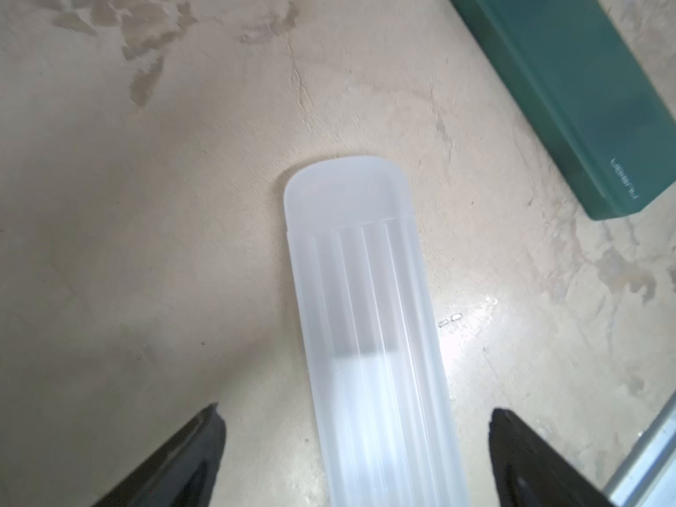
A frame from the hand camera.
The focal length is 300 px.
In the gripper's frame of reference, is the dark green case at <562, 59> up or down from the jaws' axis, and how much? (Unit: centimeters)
Up 11 cm
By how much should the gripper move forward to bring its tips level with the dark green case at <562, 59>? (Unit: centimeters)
16 cm
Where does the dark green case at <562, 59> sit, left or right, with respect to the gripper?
Right
